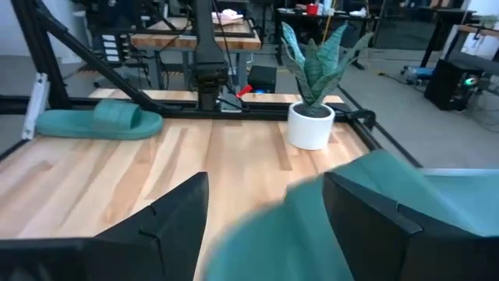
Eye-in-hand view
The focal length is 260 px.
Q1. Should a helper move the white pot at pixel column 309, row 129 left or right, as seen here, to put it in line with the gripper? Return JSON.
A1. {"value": "left"}

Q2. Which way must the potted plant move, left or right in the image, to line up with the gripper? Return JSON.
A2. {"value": "left"}

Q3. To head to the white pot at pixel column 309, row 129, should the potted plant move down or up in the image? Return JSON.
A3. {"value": "down"}

